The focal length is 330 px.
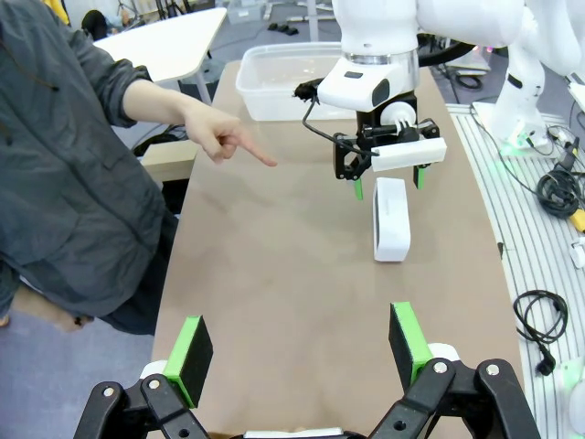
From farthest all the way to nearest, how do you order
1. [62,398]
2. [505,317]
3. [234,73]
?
1. [62,398]
2. [234,73]
3. [505,317]

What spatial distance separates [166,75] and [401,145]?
877 mm

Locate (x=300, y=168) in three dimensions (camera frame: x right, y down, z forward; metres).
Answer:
(0.010, -0.111, 0.659)

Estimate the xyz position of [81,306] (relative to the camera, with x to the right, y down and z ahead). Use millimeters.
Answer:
(-442, 171, 576)

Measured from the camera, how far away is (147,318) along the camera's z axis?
81.6 cm

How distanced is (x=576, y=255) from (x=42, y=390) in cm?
231.1

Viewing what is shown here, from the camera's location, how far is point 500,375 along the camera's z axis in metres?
0.08

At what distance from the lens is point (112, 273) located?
23.21 inches

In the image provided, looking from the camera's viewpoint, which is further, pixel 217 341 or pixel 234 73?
pixel 234 73

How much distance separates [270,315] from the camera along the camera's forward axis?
1.650ft

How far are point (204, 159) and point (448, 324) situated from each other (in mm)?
576

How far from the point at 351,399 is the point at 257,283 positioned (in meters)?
0.24

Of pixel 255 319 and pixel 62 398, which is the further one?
pixel 62 398

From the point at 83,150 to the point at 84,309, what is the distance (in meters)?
0.33

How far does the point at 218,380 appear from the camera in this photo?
1.481 ft

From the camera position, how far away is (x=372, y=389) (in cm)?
42.9

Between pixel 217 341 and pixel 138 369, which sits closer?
pixel 217 341

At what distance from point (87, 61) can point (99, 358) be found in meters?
1.43

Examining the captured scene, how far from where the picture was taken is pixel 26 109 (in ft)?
1.22

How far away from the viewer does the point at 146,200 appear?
2.226 ft

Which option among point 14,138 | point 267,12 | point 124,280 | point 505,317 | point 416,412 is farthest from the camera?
point 267,12

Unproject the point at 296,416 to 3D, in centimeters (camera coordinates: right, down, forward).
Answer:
(0.2, 27.2, 41.7)

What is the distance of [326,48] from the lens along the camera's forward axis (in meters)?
0.75
